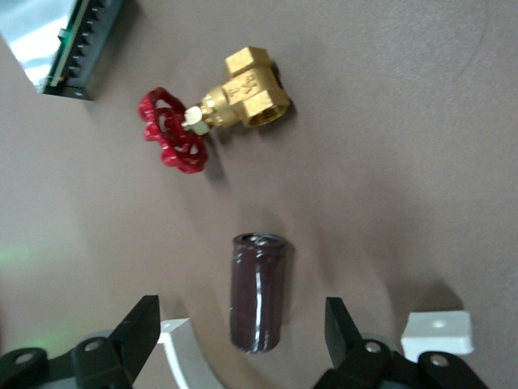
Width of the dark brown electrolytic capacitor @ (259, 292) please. In reality, the dark brown electrolytic capacitor @ (259, 292) is 3.0 cm wide.
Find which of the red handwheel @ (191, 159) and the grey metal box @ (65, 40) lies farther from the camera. Depth comparison of the red handwheel @ (191, 159) and the grey metal box @ (65, 40): the farther is the grey metal box.
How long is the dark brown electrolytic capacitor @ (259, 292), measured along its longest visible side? Tip to tip, the dark brown electrolytic capacitor @ (259, 292) measures about 6.5 cm.
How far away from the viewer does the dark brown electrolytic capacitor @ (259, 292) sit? In camera coordinates, the dark brown electrolytic capacitor @ (259, 292) has a depth of 16.8 cm.
